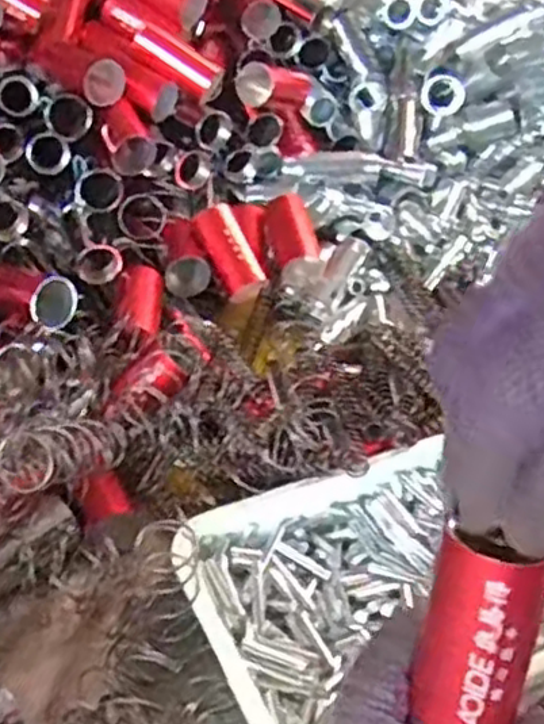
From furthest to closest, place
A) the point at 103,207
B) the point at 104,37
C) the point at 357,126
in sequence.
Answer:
the point at 357,126, the point at 104,37, the point at 103,207

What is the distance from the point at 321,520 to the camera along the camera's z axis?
0.408m

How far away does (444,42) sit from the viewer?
0.688 meters

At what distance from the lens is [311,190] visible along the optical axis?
0.612 m

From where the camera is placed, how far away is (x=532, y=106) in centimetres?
65.6

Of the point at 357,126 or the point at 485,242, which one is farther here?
the point at 357,126

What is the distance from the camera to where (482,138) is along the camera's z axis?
661 mm

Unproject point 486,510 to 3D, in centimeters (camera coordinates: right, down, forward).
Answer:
(5.1, 3.5, 20.1)

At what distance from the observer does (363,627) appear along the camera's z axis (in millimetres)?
375

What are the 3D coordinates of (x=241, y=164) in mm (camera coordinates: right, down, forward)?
(-23, -150, 622)

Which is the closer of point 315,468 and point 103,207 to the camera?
point 315,468

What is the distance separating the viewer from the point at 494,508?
200mm

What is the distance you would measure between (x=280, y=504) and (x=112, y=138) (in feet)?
0.909

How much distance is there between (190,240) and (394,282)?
0.144 metres

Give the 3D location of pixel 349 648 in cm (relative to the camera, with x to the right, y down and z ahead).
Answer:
(3.4, 12.5, 36.8)

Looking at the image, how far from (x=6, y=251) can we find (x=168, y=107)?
6.14 inches

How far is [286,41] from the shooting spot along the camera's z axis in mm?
687

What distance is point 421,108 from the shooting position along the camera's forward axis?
0.661 metres

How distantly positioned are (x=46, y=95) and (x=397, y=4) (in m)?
0.298

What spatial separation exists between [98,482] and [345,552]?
0.419 feet

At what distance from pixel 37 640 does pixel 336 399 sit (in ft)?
0.612

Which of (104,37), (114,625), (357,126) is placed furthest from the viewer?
(357,126)

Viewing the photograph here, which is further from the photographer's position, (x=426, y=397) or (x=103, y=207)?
(x=103, y=207)
